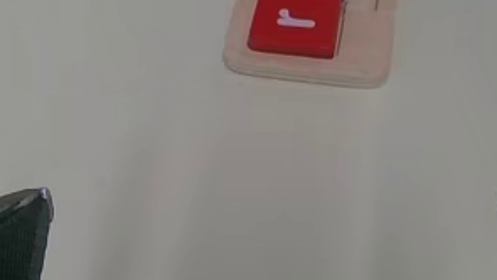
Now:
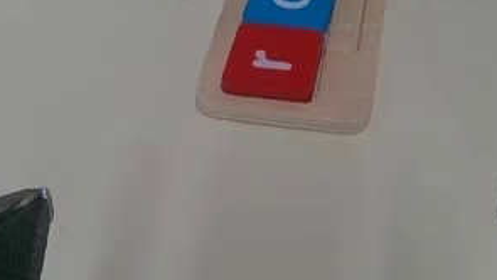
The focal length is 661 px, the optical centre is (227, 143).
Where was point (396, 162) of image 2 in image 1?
[414, 114]
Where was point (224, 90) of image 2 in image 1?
[250, 47]
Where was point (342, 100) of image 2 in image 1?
[363, 56]
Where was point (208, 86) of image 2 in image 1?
[234, 43]
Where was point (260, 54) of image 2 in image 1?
[284, 13]
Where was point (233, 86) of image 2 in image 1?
[259, 43]
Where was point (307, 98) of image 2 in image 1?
[329, 54]
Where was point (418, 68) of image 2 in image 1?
[434, 25]
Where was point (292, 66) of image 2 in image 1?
[315, 24]
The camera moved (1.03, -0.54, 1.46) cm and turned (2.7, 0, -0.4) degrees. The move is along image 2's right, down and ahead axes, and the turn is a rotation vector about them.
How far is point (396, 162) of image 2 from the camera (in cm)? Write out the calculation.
Match in image 1: (414, 114)
Lens distortion: small
With the camera's turn undone = (414, 114) rotated by (-2.7, 0, 0.4) degrees = (414, 146)
Shift in x = 414 - 396 = 18 px
Pixels from centre = 414 - 227 = 187 px
Depth = (focal length * move right - pixels from centre * move ahead) / shift = (661 * 1.03 - 187 * 1.46) / 18 = (680.83 - 273.02) / 18 = 407.81 / 18 = 22.7 cm
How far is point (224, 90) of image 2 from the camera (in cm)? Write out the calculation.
Match in image 1: (250, 47)
Lens distortion: small
With the camera's turn undone = (250, 47) rotated by (-2.7, 0, 0.4) degrees = (250, 79)
Shift in x = 250 - 224 = 26 px
Pixels from centre = 250 - 227 = 23 px
Depth = (focal length * move right - pixels from centre * move ahead) / shift = (661 * 1.03 - 23 * 1.46) / 26 = (680.83 - 33.58) / 26 = 647.25 / 26 = 24.9 cm
